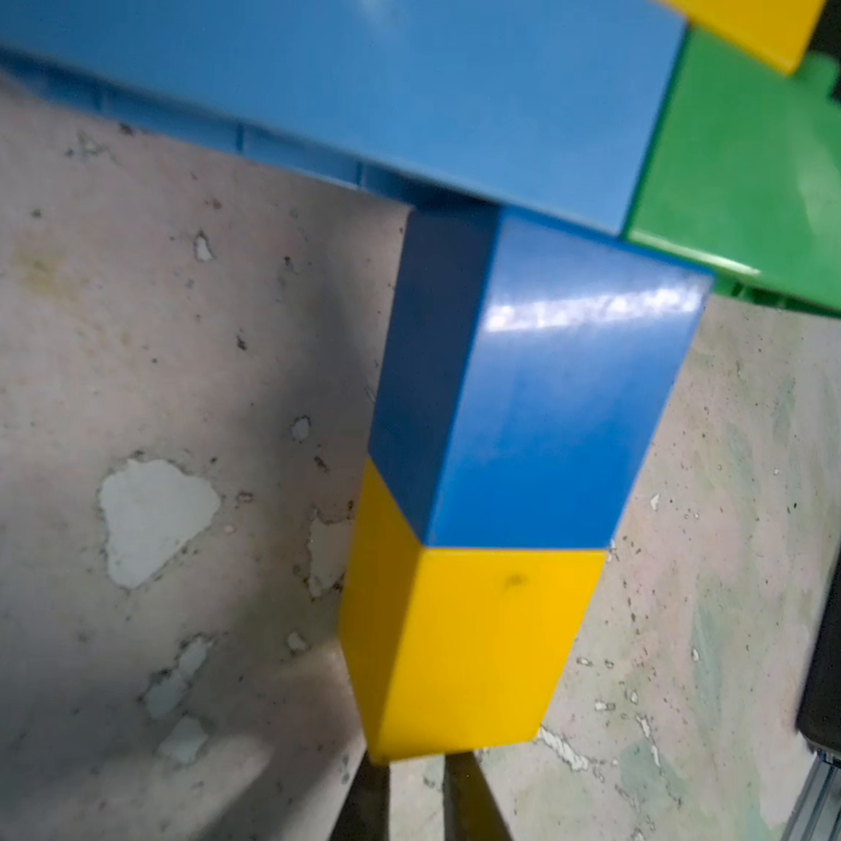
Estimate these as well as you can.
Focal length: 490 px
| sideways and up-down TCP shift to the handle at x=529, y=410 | Right 14 mm, then up 66 mm. |
